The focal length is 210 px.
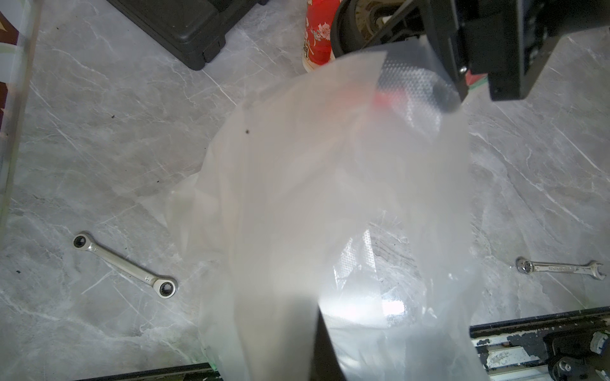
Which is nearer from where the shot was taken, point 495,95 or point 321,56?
point 495,95

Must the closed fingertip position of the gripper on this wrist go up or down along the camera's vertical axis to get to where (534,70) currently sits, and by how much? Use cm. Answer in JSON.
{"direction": "up", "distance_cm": 10.8}

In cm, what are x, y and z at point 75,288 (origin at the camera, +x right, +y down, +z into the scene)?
(-28.2, 11.5, 26.3)

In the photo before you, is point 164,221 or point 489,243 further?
point 489,243

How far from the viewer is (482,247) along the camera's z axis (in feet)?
1.166

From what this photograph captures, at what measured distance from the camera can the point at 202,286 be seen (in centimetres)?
28.4

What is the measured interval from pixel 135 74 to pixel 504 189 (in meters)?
0.630

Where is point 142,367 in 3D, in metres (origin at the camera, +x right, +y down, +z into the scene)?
(-0.197, 0.205, 0.261)

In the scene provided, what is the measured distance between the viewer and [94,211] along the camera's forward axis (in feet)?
0.918

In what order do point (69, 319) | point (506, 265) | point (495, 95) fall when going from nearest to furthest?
1. point (495, 95)
2. point (69, 319)
3. point (506, 265)

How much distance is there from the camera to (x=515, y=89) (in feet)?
0.363

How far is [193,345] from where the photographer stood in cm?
27.2

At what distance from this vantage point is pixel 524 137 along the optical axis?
0.407 meters

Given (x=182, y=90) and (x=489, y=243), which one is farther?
(x=489, y=243)

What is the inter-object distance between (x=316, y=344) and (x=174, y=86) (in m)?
0.372

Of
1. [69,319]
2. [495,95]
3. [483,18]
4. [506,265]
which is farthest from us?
[506,265]

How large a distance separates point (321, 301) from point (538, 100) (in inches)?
23.24

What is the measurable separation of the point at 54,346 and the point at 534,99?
0.847 m

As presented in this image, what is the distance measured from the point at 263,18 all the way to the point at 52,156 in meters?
0.358

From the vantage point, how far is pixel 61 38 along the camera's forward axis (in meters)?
0.307

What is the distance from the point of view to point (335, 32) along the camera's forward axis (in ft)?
0.602

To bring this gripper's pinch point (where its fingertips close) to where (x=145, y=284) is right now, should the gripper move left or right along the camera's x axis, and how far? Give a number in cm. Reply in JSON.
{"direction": "left", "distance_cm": 20.3}

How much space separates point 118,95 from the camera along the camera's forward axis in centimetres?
30.7

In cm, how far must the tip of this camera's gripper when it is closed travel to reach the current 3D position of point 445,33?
13.8

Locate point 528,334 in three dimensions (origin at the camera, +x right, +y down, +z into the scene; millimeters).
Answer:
(362, 220, 344)

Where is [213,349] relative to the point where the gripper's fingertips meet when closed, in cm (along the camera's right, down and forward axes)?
(-11.4, 14.1, 17.5)

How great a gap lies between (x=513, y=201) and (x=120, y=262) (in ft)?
2.031
